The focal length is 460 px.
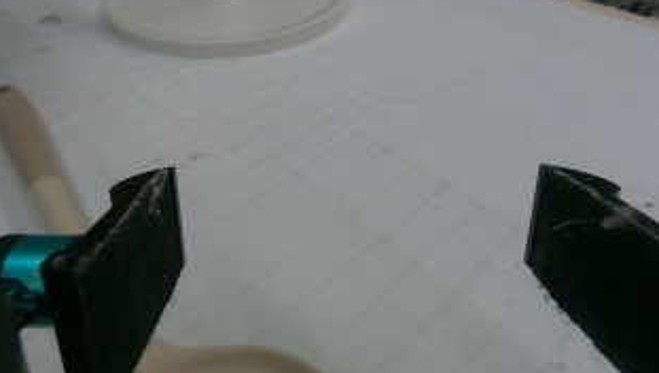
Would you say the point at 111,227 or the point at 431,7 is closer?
the point at 111,227

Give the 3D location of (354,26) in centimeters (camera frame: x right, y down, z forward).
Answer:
(2.0, -12.6, 36.1)

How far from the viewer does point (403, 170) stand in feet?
0.78

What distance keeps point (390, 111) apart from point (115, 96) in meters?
0.17

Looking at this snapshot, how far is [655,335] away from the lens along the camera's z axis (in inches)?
2.77

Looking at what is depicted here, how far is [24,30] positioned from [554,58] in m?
0.40

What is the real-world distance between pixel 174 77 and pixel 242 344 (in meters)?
0.20

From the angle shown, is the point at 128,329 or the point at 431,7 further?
the point at 431,7

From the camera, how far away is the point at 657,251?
69 millimetres

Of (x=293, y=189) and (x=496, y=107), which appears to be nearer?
(x=293, y=189)

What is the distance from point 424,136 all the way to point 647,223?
0.619 ft

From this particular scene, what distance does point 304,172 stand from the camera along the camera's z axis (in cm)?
23.7

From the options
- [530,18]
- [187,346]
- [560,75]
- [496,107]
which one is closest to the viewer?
[187,346]

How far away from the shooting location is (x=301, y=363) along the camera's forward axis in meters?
0.16

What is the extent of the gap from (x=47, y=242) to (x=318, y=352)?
116mm

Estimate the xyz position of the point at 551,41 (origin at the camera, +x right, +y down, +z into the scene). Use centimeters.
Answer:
(16.4, -10.8, 34.5)

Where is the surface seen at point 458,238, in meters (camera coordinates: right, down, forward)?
(0.057, 0.023, 0.208)

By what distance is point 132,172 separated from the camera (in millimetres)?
235

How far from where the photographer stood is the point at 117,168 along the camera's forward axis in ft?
0.78

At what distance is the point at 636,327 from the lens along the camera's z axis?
0.243 feet

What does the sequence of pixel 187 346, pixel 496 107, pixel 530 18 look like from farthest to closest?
pixel 530 18, pixel 496 107, pixel 187 346

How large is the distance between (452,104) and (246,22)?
0.542 feet

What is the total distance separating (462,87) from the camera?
0.976 feet
